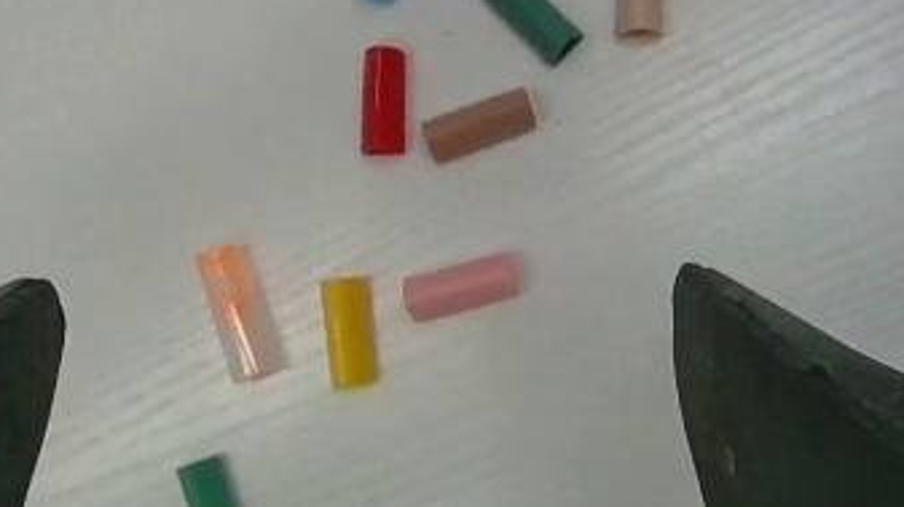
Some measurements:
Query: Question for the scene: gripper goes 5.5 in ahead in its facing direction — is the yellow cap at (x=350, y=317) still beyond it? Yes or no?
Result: No.
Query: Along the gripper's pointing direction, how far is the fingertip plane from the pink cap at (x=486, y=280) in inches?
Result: 3.1 in.
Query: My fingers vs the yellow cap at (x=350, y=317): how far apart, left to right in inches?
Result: Left: 0.3 in.
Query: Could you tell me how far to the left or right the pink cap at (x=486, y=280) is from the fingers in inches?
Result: Right: 1.1 in.
